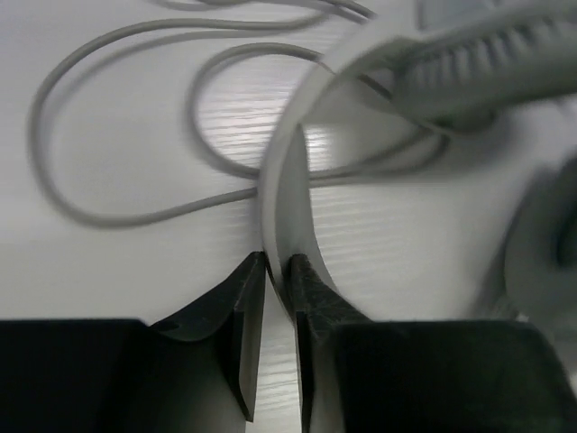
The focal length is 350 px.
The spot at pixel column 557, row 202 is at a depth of 192 millimetres.
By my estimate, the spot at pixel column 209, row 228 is 174 millimetres from the camera.
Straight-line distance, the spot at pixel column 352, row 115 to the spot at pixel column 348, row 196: 44 millimetres.
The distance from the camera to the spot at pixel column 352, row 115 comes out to 189 millimetres.
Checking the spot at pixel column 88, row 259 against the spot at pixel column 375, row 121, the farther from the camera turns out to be the spot at pixel column 375, row 121.
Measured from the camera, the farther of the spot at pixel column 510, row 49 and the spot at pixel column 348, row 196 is the spot at pixel column 348, row 196.
